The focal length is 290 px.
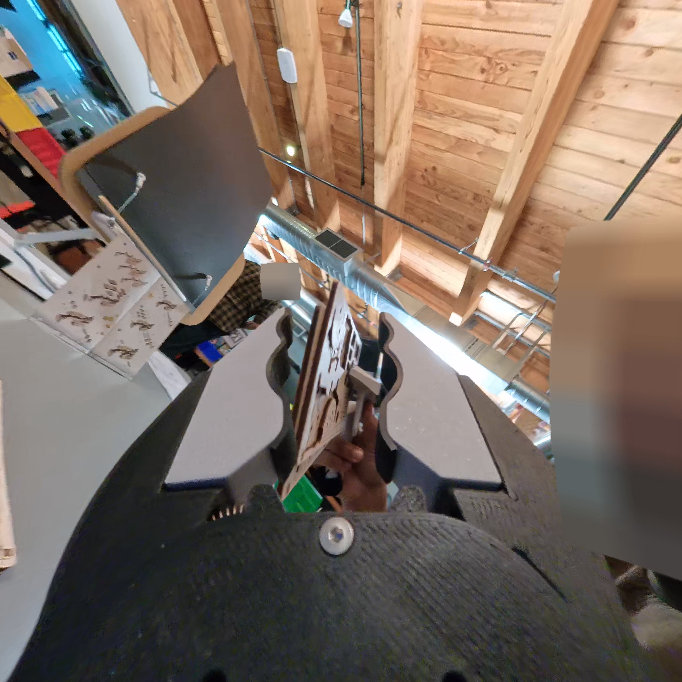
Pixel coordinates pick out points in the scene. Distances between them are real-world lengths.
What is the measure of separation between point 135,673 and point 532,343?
11.464ft

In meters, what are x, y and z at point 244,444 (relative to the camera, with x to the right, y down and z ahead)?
(-0.024, 0.025, 0.070)

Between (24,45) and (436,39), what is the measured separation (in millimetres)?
6116

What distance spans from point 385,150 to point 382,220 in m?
0.71

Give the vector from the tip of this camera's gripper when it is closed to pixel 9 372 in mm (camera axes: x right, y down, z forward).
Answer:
(-295, 42, 102)

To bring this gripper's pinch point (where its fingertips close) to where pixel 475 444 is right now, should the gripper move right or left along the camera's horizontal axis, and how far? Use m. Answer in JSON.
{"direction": "right", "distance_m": 0.033}

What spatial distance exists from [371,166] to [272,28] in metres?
1.86

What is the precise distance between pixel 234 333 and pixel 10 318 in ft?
10.77

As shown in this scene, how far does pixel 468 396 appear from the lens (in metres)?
0.09

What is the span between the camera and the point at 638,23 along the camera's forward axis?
4.834 ft

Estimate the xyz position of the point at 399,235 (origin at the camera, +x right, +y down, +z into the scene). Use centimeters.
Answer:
(75.3, -135.7, 368.8)

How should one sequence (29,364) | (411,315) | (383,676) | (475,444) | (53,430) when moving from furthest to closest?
(411,315) > (29,364) > (53,430) > (475,444) > (383,676)

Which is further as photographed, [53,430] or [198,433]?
[53,430]

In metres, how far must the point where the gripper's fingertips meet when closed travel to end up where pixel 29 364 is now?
0.34

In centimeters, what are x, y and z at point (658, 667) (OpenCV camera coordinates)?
(19.1, 19.6, 17.2)

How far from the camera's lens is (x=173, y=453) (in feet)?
0.22

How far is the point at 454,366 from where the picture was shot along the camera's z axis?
3.11 m

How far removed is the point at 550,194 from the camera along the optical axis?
2223mm

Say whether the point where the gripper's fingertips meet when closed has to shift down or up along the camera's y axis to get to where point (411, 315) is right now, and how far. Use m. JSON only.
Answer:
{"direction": "up", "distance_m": 0.269}

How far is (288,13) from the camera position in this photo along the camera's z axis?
2596mm

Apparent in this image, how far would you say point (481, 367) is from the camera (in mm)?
2816

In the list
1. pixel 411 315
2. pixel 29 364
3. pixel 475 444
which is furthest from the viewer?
pixel 411 315

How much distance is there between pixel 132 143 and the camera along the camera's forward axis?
1.362 ft

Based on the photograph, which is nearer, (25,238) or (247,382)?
(247,382)

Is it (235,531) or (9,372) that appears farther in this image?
(9,372)

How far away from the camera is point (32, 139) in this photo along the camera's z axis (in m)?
1.19

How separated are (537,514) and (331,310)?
0.11 metres
